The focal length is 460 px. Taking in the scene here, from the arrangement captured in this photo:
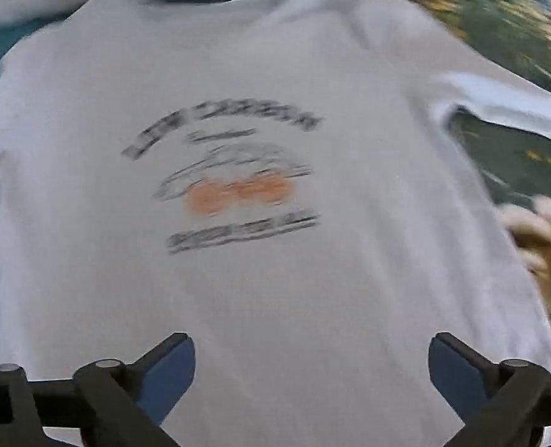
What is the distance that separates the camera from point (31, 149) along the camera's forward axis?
30.7 cm

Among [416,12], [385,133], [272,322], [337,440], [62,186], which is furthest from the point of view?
[416,12]

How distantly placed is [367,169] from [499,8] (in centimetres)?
32.4

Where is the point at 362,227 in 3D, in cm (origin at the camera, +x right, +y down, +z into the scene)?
(5.5, 0.2, 29.1)

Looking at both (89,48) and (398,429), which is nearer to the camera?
(398,429)

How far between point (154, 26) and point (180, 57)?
0.053 metres

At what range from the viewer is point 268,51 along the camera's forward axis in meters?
0.367

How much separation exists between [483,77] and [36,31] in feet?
1.331

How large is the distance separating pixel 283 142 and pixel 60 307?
0.183m

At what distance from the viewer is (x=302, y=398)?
0.235 meters

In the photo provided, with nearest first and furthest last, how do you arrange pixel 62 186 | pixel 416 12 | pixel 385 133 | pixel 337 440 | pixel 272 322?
pixel 337 440 → pixel 272 322 → pixel 62 186 → pixel 385 133 → pixel 416 12

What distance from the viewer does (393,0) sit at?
0.390 meters

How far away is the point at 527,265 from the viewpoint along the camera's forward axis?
0.940 feet

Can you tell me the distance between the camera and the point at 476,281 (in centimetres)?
27.8

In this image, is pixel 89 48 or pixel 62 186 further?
pixel 89 48

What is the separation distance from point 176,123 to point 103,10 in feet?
0.500

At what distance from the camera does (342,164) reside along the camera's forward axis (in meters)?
0.315

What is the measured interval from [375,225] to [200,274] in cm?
11.5

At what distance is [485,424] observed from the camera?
68 millimetres

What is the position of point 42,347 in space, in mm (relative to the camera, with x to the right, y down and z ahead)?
(-135, 70, 234)

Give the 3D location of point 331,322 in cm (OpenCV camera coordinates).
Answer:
(3.2, 5.6, 25.9)

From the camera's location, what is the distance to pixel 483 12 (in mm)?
446

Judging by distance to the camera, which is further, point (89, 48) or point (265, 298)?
point (89, 48)
